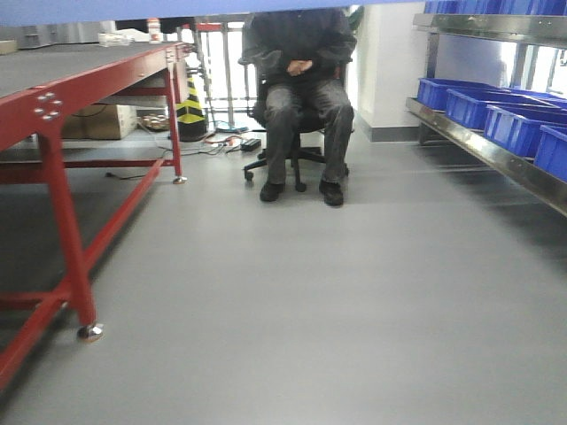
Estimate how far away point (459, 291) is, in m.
1.586
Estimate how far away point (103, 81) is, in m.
1.526
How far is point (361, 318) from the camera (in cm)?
148.3
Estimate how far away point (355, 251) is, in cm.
191.2
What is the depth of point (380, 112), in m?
3.273
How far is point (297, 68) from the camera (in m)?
2.377
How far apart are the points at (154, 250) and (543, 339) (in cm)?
152.0
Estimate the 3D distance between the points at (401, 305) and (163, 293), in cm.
87.2
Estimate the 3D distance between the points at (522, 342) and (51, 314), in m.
1.439
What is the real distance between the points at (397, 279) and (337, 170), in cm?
78.8
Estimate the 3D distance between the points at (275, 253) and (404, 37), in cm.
205.0
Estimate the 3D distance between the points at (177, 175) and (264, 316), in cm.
148.7
